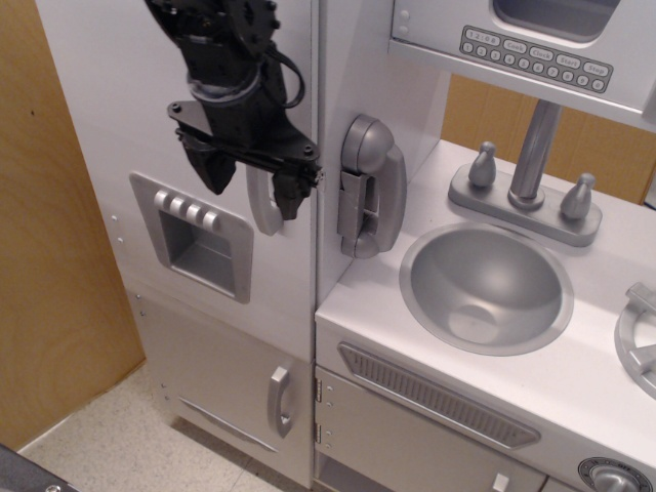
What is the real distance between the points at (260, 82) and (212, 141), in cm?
7.3
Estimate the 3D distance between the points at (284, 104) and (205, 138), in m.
0.056
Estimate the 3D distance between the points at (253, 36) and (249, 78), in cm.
2.9
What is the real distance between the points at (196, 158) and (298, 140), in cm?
7.4
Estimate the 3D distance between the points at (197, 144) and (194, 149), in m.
0.004
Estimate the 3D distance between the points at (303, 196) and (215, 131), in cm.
8.1
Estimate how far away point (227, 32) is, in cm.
29.9
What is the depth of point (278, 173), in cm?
37.6
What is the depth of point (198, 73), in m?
0.321
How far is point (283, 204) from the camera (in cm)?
39.4
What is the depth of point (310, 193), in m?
0.415
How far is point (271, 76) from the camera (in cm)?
35.1
